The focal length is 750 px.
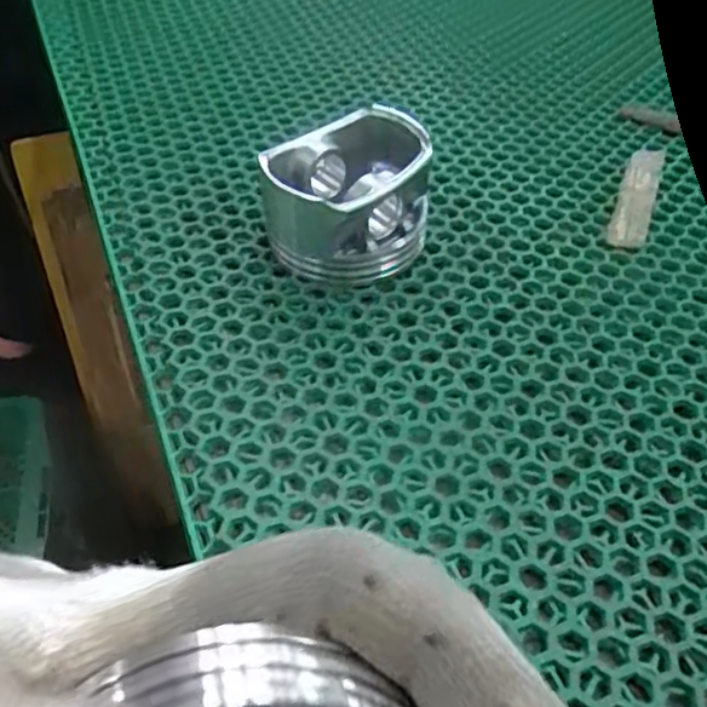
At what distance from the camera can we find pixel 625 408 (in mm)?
293

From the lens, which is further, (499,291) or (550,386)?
(499,291)

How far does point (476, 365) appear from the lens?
307mm

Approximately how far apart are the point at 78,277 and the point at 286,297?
0.60 metres

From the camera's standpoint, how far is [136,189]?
381mm

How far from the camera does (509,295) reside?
33.7 centimetres

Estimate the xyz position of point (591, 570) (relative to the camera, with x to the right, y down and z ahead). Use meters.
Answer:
(0.078, 0.071, 0.245)

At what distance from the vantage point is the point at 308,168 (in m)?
0.34

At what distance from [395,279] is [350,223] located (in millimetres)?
34

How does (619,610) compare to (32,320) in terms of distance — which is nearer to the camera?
(619,610)

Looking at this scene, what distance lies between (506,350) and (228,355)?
0.12 m

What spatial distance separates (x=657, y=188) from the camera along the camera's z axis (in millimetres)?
400

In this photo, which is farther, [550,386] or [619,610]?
[550,386]

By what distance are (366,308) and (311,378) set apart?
0.05 meters

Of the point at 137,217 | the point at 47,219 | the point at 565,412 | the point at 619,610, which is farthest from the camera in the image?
the point at 47,219

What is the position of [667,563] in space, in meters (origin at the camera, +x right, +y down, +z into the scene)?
(0.104, 0.070, 0.248)

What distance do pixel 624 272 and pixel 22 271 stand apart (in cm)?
85.6

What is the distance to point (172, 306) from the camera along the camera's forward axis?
1.061 ft

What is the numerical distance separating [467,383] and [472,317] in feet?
0.13

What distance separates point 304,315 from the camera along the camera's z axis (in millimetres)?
326

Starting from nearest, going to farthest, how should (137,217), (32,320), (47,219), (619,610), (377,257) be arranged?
(619,610)
(377,257)
(137,217)
(47,219)
(32,320)

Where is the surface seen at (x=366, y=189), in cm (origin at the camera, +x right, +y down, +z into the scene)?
(0.6, -7.1, 32.5)

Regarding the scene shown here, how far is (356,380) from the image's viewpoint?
300mm
